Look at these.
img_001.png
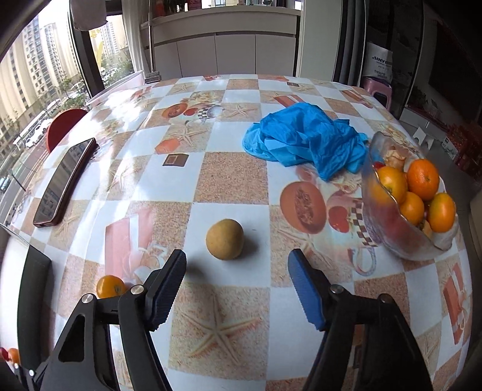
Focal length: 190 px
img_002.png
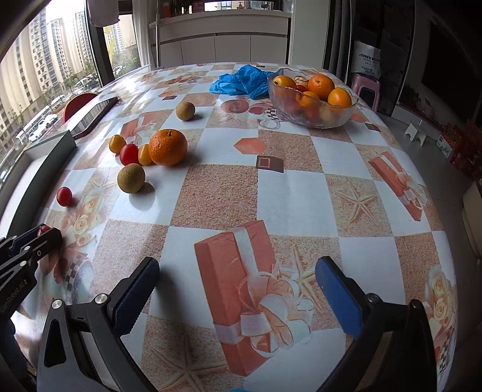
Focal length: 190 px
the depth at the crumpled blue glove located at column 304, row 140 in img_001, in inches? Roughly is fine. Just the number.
6
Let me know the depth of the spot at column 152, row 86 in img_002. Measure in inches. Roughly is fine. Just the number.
14
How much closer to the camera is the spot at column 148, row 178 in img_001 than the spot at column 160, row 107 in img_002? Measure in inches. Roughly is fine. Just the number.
3
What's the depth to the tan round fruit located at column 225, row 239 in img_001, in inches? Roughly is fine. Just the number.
4
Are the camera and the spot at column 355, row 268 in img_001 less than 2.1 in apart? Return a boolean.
False
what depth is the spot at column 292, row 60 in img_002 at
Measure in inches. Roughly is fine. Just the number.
41
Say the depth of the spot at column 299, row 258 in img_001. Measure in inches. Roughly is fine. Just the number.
4
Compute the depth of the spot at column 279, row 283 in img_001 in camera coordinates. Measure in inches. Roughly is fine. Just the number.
4
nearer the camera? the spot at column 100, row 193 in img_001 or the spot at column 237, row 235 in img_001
spot at column 237, row 235 in img_001
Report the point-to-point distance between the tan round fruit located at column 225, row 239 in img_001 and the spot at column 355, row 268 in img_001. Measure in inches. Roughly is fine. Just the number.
4
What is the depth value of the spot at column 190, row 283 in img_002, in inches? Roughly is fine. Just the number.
4
